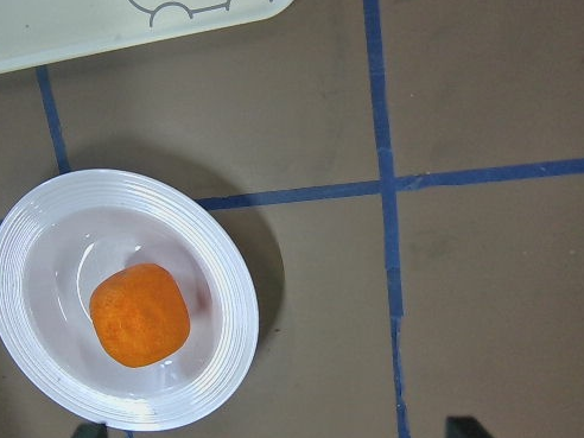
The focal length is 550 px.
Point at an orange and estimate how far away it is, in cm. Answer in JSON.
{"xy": [139, 312], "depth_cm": 38.8}
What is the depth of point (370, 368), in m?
0.438
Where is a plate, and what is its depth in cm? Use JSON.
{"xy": [91, 223], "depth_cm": 42.6}
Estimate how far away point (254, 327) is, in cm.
41.2
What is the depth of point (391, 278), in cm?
41.1
